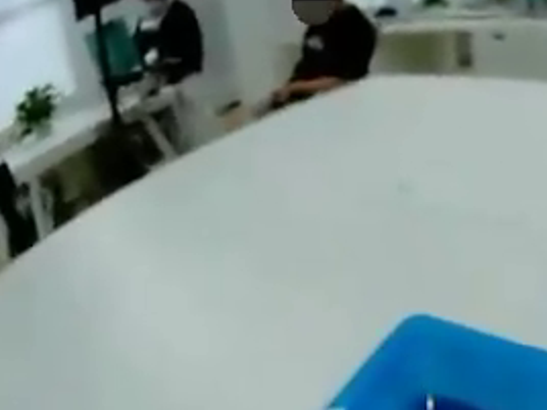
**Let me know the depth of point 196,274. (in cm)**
Roughly 40.5 cm from the viewpoint.

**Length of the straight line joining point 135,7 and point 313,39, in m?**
That's roughly 2.325 m.

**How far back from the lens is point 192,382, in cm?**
Maybe 27.8 cm.

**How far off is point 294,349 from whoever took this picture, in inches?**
About 11.0 in.

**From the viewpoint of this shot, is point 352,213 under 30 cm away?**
No.

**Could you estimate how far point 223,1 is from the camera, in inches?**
It's 144.4 in away.

